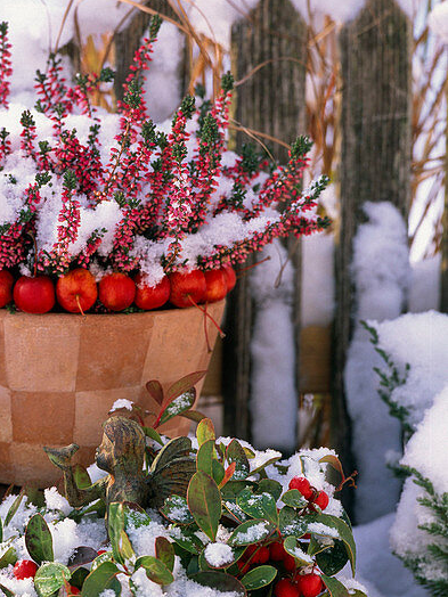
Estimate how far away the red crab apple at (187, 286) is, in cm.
275.5
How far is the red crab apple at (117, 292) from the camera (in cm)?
273.0
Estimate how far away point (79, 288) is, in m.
2.73
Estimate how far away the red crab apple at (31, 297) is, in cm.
273.4
